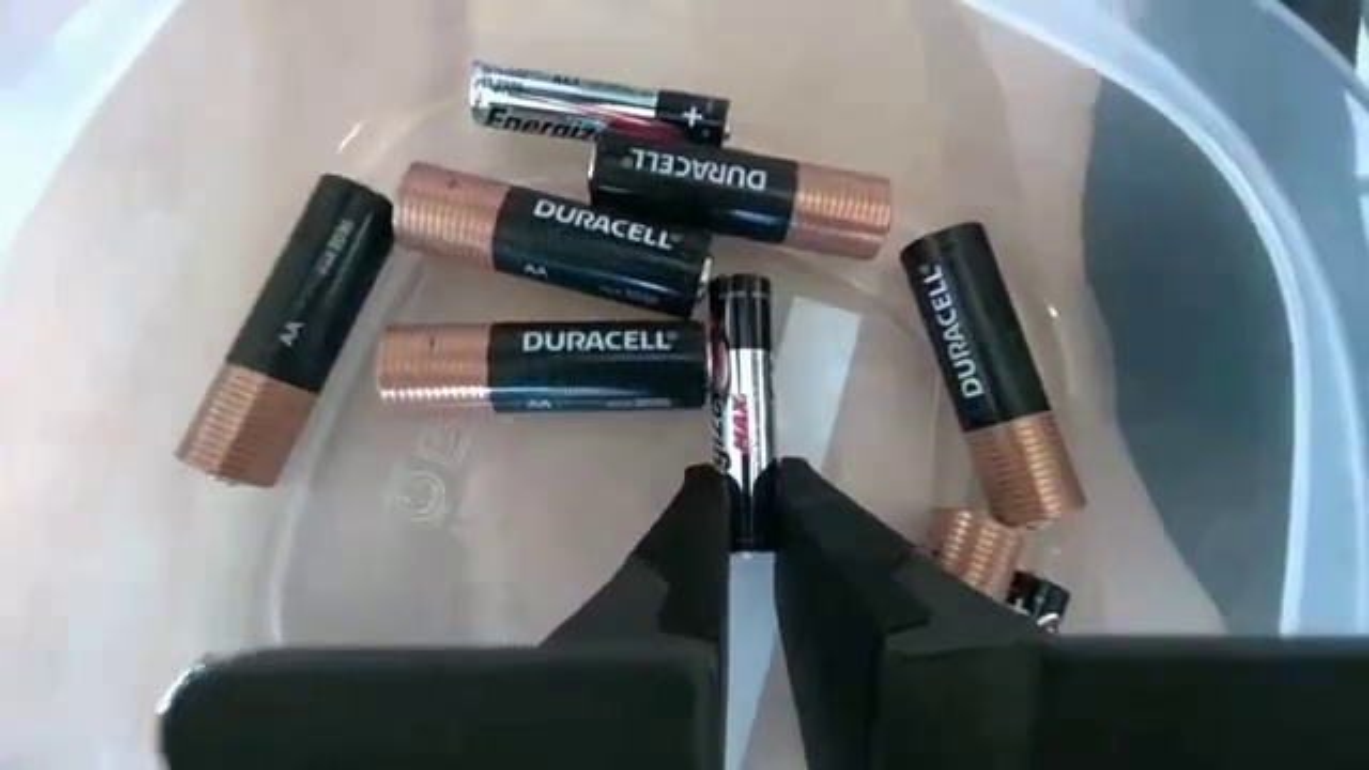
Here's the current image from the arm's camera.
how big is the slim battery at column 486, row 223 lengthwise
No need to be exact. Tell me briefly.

Best guess, 47 mm.

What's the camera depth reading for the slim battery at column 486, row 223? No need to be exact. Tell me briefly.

Estimated at 102 mm.

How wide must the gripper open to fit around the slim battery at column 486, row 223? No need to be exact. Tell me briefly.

About 13 mm.

